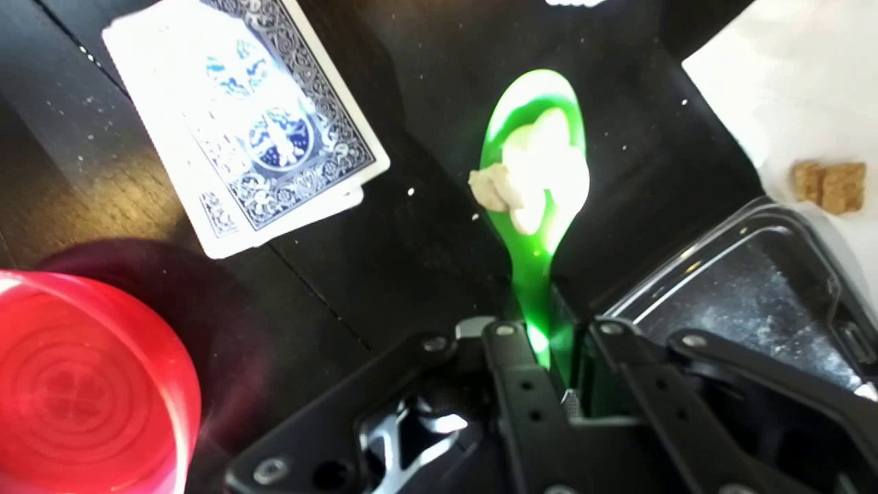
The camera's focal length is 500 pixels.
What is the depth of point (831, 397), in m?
0.10
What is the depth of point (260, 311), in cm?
20.5
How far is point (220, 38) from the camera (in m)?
0.18
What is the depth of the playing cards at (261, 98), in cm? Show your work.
Actual size ≈ 7.4 cm
Edges: (157, 151), (333, 63)
Size in the image = √((333 − 157)² + (151 − 63)²) = 197 px
Distance from the camera = focal length × actual size / size in the image = 500 × 7.4 / 197 = 18.8 cm
